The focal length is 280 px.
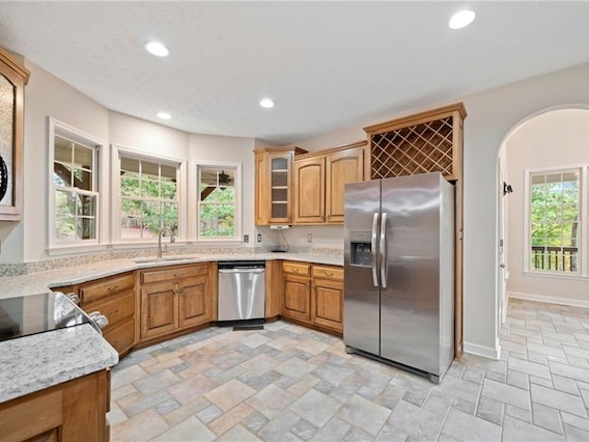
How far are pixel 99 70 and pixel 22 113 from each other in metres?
0.68

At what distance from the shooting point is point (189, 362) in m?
2.70

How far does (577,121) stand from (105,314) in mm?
7013

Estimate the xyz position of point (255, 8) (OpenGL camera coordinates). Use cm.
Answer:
(-24, 132, -177)

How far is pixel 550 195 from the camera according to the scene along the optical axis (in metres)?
4.80

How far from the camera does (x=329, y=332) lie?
3362mm

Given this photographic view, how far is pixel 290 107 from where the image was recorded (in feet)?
10.6

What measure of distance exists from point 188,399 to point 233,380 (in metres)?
0.38

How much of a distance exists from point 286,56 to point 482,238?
248 cm

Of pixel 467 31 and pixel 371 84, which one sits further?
pixel 371 84

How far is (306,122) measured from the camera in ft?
12.3

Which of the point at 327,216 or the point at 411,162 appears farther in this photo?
the point at 327,216

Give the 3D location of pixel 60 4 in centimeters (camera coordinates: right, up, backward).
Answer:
(-145, 134, -182)

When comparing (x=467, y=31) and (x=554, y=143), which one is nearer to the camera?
(x=467, y=31)

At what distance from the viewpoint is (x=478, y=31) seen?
75.0 inches

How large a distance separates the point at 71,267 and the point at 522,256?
21.8 ft

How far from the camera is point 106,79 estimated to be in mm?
2663

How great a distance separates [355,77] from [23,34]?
253 cm

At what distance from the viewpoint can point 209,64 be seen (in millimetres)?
2411

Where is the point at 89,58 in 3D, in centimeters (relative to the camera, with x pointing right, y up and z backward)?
(-164, 131, -235)

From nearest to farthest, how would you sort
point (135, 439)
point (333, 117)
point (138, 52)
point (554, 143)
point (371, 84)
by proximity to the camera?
point (135, 439)
point (138, 52)
point (371, 84)
point (333, 117)
point (554, 143)

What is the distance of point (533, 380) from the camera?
89.9 inches

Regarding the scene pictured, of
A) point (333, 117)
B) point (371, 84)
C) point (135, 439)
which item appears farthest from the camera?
point (333, 117)
